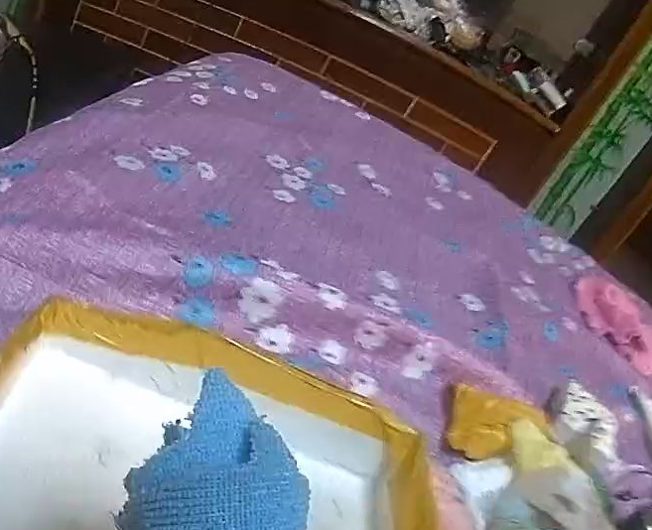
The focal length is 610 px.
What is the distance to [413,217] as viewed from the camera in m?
0.61

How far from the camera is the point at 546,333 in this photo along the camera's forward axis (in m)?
0.56

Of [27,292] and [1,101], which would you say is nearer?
[27,292]

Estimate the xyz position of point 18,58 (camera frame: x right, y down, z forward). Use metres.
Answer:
(-0.586, -0.460, 1.080)

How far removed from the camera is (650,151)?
1364mm

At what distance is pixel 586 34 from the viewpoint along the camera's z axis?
1.33m

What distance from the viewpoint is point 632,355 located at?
2.096 feet

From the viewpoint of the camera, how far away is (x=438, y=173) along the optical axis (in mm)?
744

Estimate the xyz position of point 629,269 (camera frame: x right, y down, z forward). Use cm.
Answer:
(216.6, -9.8, 402.8)

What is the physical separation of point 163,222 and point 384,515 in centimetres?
23.0

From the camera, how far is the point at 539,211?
5.045ft

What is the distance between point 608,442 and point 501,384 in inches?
3.98

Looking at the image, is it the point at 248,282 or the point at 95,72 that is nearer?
the point at 248,282

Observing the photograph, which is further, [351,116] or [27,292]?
[351,116]

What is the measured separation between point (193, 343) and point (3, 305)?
9.9cm

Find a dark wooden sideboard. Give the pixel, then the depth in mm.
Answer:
(274, 20), 1235 mm

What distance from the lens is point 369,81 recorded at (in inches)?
50.40

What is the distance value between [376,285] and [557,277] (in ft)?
1.12
